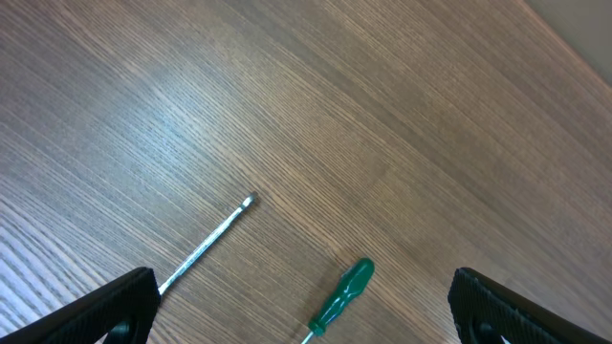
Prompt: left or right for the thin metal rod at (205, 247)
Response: left

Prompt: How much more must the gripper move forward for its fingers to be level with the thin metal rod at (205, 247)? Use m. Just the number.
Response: 0.124

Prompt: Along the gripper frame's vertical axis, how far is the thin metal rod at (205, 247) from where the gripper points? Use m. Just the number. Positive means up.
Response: -0.089

